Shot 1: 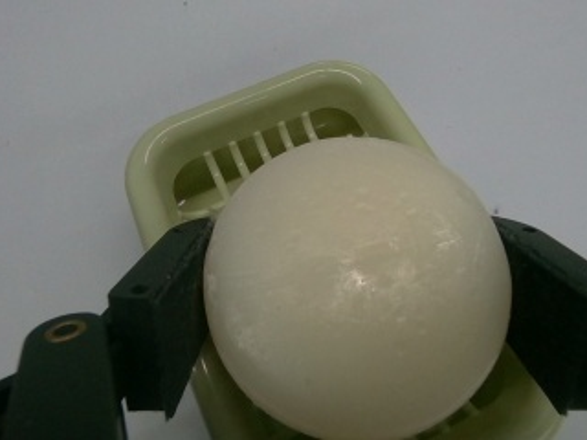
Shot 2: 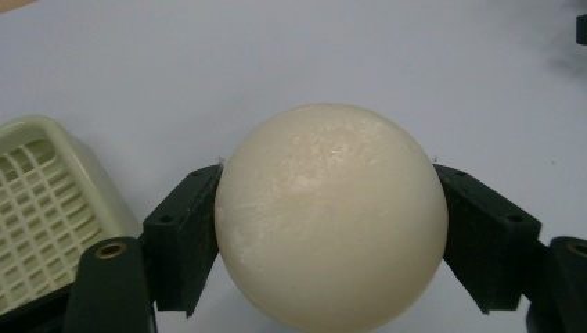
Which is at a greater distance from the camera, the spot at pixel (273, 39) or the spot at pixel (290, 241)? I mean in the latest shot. The spot at pixel (273, 39).
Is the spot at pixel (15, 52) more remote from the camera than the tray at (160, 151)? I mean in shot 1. Yes.
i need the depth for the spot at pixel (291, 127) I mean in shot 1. 13.3 cm.
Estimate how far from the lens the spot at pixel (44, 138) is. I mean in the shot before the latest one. 15.8 cm.
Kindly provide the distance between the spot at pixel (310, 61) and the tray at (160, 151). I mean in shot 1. 8.3 cm.
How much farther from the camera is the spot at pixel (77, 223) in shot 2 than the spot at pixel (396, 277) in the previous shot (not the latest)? 9.0 cm.
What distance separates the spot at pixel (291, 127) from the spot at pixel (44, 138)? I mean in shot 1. 9.9 cm.
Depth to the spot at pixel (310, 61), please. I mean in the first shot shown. 16.8 cm.
